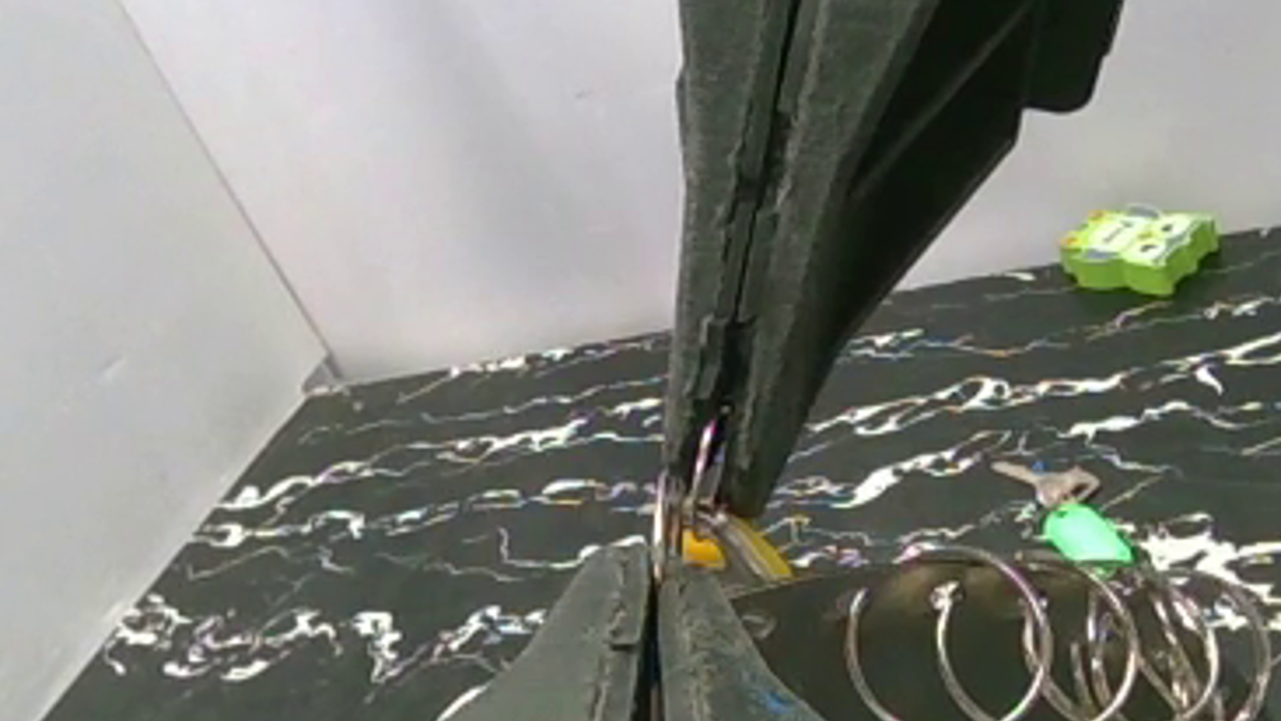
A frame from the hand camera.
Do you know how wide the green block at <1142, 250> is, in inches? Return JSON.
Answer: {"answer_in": 2.8}
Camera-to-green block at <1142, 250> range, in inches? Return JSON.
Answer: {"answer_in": 27.6}
